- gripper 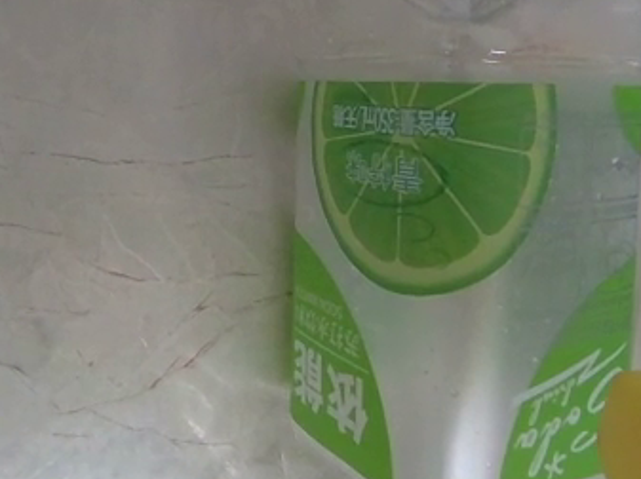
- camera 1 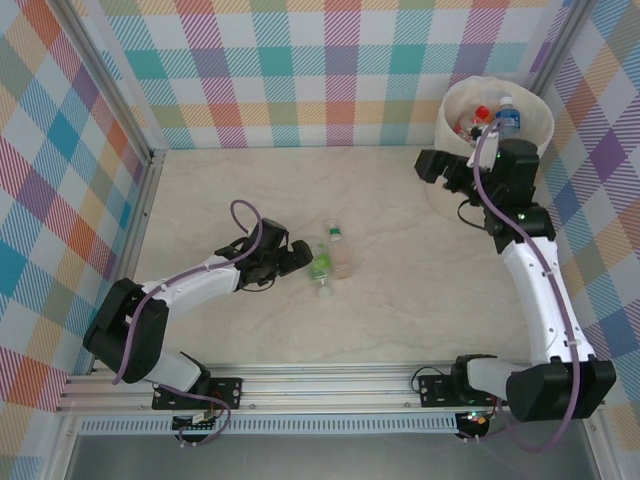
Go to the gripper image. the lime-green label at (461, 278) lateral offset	38 millimetres to the right
